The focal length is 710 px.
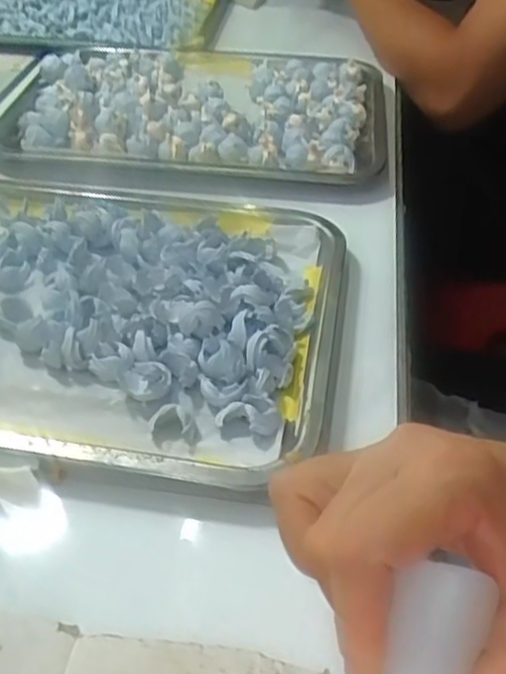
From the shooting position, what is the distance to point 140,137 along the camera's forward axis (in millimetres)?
615

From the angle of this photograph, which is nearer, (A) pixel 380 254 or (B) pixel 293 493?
(B) pixel 293 493

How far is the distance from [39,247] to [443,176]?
1.837 feet

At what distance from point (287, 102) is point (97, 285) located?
29.4 centimetres

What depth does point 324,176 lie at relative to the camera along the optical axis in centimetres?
59.1

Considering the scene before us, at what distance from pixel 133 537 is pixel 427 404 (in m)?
0.55

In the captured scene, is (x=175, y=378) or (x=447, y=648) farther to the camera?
(x=175, y=378)

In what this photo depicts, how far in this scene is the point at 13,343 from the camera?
0.44 meters

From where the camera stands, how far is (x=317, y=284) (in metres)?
0.49

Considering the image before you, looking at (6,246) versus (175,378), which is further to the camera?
(6,246)

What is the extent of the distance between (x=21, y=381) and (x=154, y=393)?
0.268ft

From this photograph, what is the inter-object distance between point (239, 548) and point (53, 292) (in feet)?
0.71

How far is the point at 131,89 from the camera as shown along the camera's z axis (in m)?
0.67

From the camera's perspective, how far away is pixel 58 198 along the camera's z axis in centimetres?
54.6

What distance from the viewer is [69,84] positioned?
670mm

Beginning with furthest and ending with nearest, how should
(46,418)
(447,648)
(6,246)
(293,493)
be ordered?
(6,246), (46,418), (293,493), (447,648)

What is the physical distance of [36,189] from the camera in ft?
1.88

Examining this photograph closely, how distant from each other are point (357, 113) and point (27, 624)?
1.708ft

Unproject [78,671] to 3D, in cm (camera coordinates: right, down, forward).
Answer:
(-7.4, 14.1, 29.7)

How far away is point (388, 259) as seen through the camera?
0.53 meters

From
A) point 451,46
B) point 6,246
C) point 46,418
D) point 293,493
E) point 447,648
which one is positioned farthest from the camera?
point 451,46

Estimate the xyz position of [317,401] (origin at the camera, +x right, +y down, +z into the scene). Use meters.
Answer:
(0.037, 0.036, 0.400)

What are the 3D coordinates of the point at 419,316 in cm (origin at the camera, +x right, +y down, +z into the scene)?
(25.1, -3.1, 108.0)
